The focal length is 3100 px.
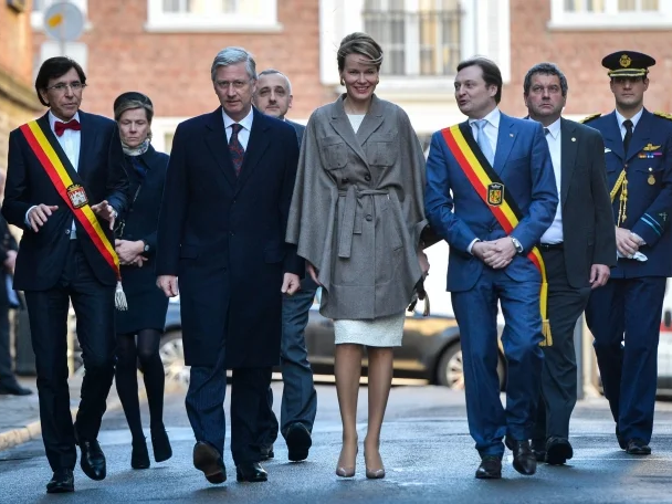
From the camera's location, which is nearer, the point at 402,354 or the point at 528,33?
the point at 402,354

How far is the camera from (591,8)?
44673 mm

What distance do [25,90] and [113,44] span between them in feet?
27.3

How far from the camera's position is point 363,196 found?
1440 centimetres

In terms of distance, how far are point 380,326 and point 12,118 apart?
21.3 metres

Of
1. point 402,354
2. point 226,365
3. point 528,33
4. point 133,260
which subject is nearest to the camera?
point 226,365

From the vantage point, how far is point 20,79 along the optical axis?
36.4 m

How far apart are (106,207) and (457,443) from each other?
12.9ft

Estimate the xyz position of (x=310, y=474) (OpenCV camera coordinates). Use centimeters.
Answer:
(-13, 107, 1495)

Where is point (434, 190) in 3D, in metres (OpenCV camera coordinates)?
(0.47, -0.29, 14.63)

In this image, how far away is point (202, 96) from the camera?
4473 centimetres

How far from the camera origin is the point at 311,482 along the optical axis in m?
14.3

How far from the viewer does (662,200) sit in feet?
56.0

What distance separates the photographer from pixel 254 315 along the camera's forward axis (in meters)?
14.5

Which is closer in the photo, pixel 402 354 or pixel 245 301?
pixel 245 301

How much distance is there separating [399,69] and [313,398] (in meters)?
28.2

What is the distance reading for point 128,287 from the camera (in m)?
17.0

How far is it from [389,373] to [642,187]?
316 cm

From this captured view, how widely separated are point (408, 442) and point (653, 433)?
2.02 metres

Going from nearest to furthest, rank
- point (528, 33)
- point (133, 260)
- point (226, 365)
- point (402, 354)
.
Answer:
point (226, 365) < point (133, 260) < point (402, 354) < point (528, 33)

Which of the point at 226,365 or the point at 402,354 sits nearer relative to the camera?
the point at 226,365

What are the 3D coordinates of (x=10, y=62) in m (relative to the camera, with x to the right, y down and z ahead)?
(-3.75, -2.19, 35.76)

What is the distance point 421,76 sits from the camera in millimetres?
44550
